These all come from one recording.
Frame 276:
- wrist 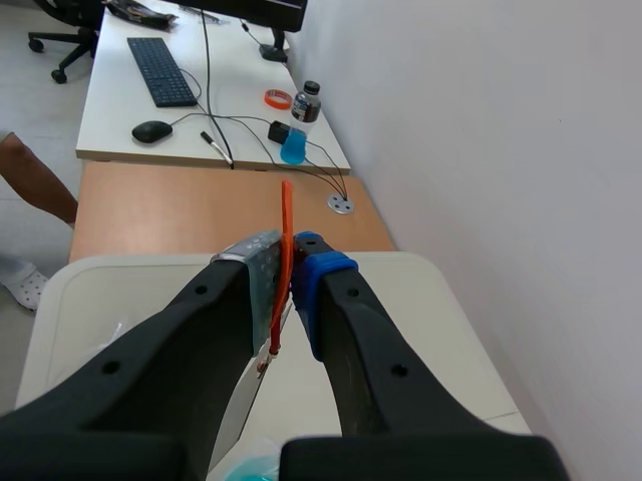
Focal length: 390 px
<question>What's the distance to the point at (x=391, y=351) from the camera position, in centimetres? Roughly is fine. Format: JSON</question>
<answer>{"result_cm": 7}</answer>
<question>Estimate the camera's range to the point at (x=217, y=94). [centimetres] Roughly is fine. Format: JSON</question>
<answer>{"result_cm": 118}</answer>
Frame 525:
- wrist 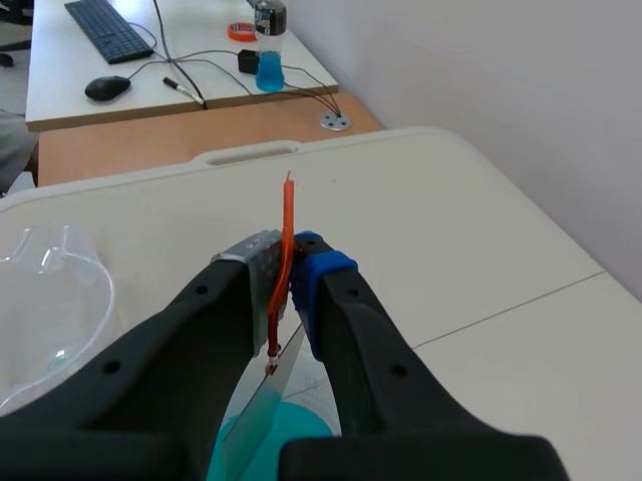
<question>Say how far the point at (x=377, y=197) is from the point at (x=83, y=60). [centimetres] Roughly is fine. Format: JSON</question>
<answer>{"result_cm": 90}</answer>
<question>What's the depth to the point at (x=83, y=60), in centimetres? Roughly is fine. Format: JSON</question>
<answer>{"result_cm": 93}</answer>
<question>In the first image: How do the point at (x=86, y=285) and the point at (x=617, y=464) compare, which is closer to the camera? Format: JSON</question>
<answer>{"result": "point at (x=86, y=285)"}</answer>
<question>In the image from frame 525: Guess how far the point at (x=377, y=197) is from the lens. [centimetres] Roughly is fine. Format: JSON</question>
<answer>{"result_cm": 41}</answer>
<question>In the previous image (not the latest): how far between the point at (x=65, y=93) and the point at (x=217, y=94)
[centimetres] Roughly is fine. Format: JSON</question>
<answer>{"result_cm": 137}</answer>
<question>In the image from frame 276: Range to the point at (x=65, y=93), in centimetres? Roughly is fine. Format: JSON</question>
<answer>{"result_cm": 202}</answer>
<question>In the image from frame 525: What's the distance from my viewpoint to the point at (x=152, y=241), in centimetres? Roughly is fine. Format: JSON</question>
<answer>{"result_cm": 34}</answer>
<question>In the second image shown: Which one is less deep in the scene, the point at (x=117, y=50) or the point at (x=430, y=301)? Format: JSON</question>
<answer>{"result": "point at (x=430, y=301)"}</answer>
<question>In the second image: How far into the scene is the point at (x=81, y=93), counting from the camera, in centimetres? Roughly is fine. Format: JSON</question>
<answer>{"result_cm": 83}</answer>
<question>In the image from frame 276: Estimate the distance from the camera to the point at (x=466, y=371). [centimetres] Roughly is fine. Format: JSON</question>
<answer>{"result_cm": 51}</answer>
